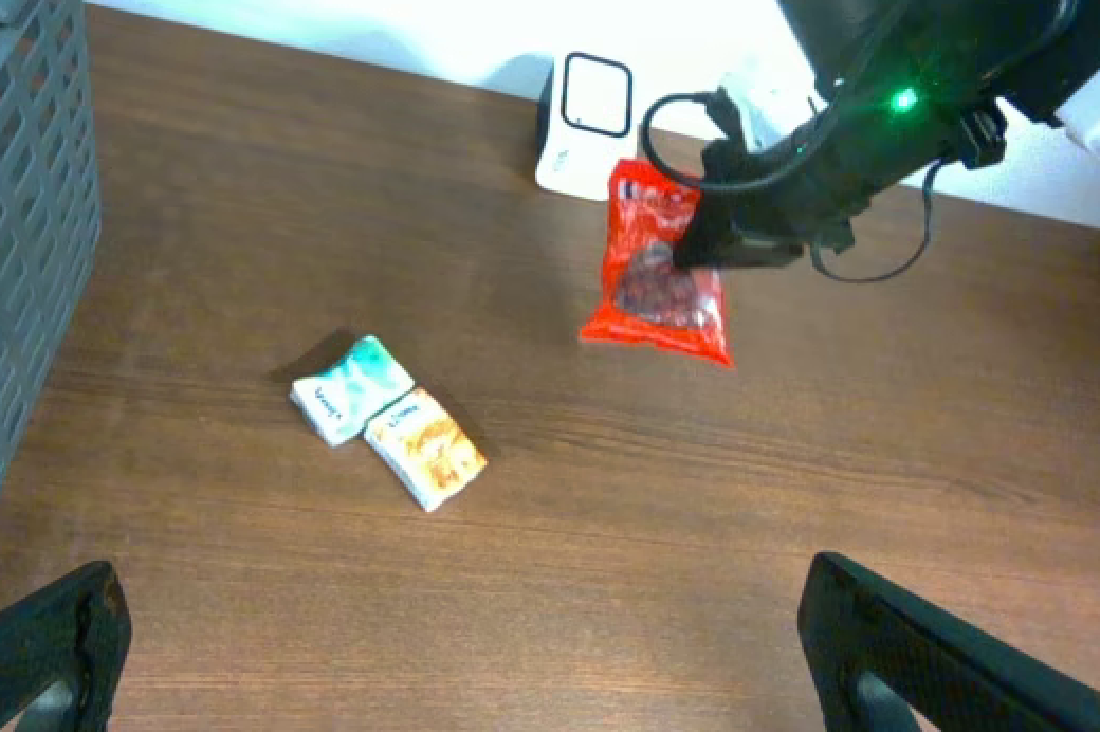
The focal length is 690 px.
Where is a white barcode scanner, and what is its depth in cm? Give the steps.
Position in the image: (587, 121)
Endpoints: (584, 197), (589, 53)
Apparent size = √((589 - 584)² + (197 - 53)²) = 144 px
True size ≈ 13.8 cm
Depth = focal length · true size / apparent size = 690 · 13.8 / 144 = 66.1 cm
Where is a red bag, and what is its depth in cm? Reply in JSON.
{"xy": [663, 307], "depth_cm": 45.9}
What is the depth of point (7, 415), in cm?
39.4
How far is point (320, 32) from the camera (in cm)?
69.4
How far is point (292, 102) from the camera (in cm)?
66.1
